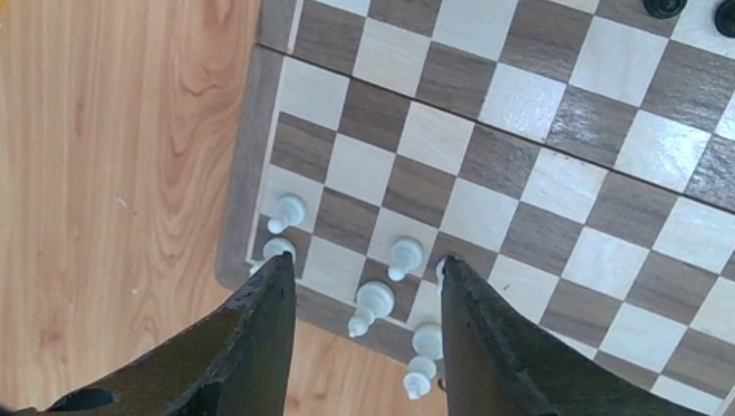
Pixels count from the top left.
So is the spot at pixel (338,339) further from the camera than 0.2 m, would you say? yes
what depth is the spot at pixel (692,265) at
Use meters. 0.293 m
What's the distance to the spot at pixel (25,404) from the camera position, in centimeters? 53.3 cm
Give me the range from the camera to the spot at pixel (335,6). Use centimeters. 29.8 cm
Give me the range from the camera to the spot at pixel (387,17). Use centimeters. 29.3 cm
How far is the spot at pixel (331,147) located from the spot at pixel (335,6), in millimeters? 67 mm
